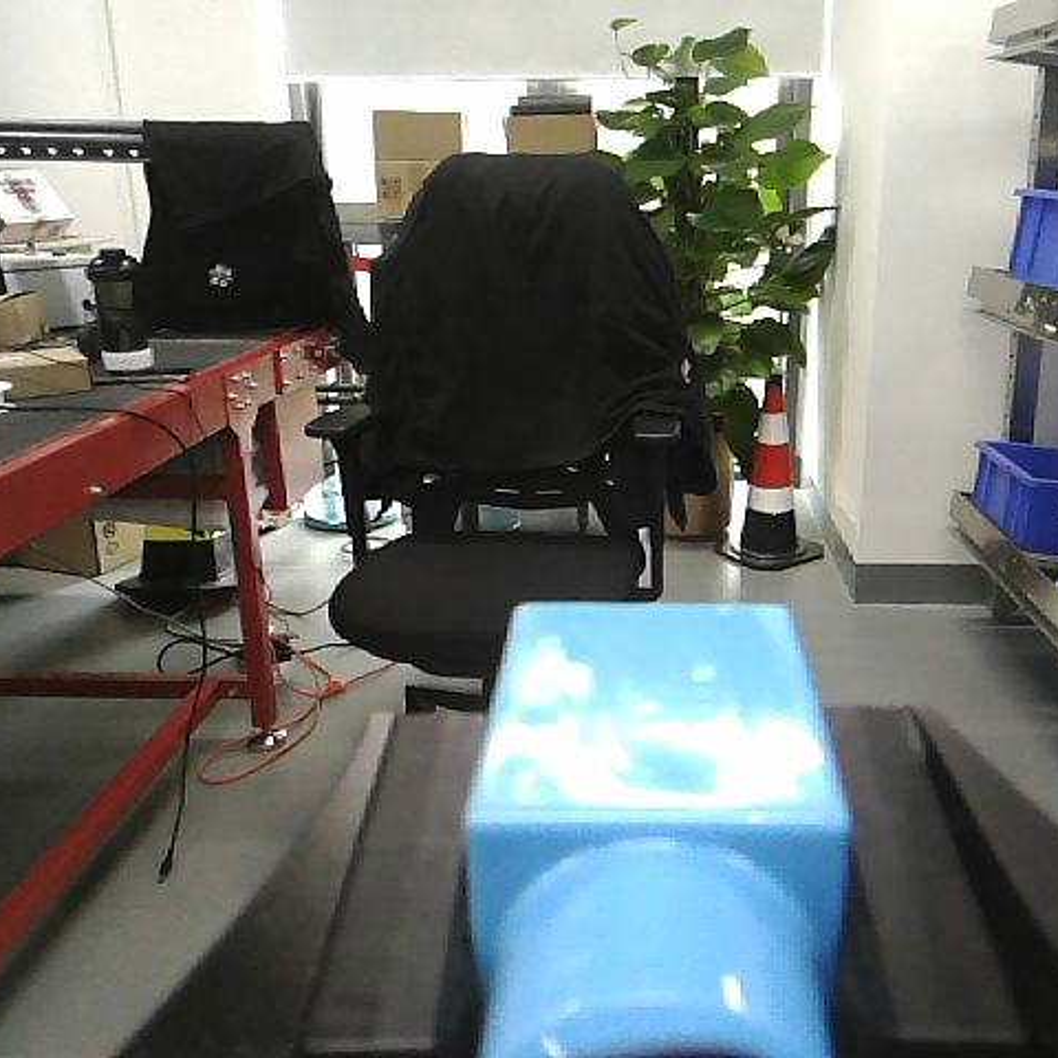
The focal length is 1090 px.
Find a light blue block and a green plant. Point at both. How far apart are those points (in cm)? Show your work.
Light blue block: pixel (657, 825), depth ≈ 7.9 cm
Green plant: pixel (713, 170), depth ≈ 295.3 cm
Gap in the image plane ≈ 91.5 cm
Depth gap = 295.3 - 7.9 = 287.4 cm
Straight-line distance = √(gap in the image plane² + depth gap²) = √(91.5² + 287.4²) = 301.6 cm
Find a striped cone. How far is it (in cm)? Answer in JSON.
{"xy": [770, 545], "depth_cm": 308.7}
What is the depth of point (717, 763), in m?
0.085
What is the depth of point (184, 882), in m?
1.808
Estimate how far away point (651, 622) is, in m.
0.102
